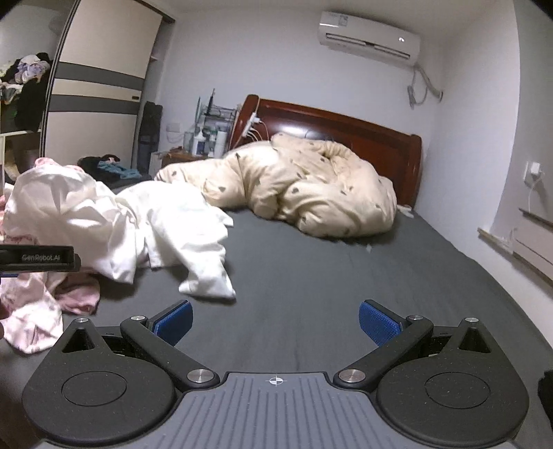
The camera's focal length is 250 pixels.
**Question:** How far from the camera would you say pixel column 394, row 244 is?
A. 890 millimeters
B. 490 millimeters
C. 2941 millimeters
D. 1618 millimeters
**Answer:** A

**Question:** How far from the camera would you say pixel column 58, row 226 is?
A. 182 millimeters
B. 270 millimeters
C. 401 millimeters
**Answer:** B

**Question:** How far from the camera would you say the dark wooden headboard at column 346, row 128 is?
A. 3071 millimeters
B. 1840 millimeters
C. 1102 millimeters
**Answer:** B

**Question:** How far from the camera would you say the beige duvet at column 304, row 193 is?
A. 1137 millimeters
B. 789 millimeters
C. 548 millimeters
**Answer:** B

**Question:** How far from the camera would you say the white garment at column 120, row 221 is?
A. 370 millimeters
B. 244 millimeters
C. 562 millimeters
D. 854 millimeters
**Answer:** A

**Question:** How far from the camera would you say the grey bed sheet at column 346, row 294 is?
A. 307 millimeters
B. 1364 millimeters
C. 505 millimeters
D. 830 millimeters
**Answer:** C

